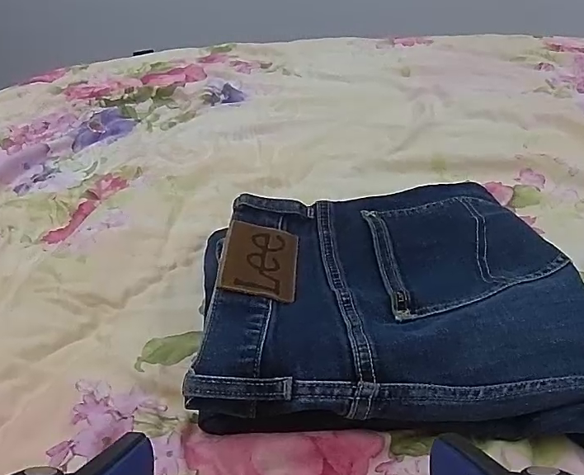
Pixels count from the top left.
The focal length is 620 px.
Of the surface at [6, 340] and the surface at [251, 2], the one in front from the camera's view is the surface at [6, 340].
From the viewpoint of this photo, the surface at [580, 302] is 36.3 centimetres away.
Measured point to point, the surface at [6, 340] and the surface at [203, 351] are 18.1 centimetres apart.
Measured from the camera, the closer of the surface at [45, 389] and the surface at [506, 378] is the surface at [506, 378].
The segment joining the surface at [580, 302] and the surface at [45, 389] has a length of 35.5 centimetres.
Relative to the camera, the surface at [203, 351] sits at a depth of 35.0 centimetres.
